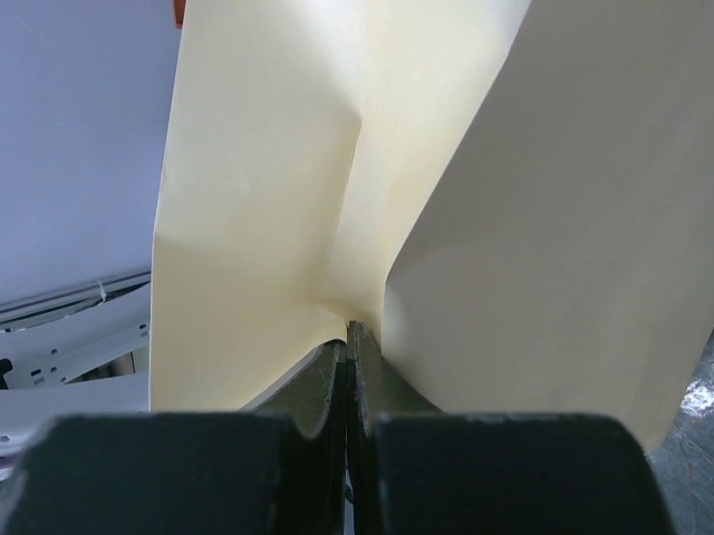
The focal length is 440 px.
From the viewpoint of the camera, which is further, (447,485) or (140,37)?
(140,37)

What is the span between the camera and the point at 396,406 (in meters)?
0.078

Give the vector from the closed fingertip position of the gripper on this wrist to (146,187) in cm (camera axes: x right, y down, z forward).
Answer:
(-37.6, -16.7, 63.8)

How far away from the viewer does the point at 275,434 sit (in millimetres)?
34

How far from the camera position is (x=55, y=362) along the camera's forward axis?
1.353 feet

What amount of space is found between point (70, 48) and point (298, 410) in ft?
2.328

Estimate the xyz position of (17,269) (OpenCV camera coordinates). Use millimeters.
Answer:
(-564, 1, 721)

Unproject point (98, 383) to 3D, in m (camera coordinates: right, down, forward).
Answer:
(-0.216, 0.097, 0.364)

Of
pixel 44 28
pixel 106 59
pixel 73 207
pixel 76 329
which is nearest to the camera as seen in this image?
pixel 76 329

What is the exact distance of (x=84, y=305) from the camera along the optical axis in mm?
782

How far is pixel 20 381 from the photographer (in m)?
0.387

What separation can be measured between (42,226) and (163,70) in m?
0.323

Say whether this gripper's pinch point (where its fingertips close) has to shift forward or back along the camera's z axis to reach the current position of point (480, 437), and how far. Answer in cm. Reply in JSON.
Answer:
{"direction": "back", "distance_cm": 11.6}

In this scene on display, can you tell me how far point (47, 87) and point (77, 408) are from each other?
48.5cm

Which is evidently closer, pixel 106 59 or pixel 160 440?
pixel 160 440

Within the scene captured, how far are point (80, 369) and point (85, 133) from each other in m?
0.410

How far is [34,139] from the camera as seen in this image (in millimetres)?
625

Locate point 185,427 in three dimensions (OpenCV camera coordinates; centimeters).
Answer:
(-1.3, 1.2, 3.4)

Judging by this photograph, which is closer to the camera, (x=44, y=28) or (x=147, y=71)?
(x=44, y=28)

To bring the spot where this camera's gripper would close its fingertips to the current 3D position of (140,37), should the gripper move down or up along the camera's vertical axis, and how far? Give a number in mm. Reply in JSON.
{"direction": "up", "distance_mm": 356}

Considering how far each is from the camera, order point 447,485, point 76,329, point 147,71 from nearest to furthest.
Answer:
point 447,485
point 76,329
point 147,71

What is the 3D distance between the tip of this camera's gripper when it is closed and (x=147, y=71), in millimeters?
682

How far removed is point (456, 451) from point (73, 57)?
74.8 cm

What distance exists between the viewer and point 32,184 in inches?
25.99

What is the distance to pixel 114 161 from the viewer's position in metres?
0.718

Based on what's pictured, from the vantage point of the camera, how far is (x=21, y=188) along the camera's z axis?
652mm
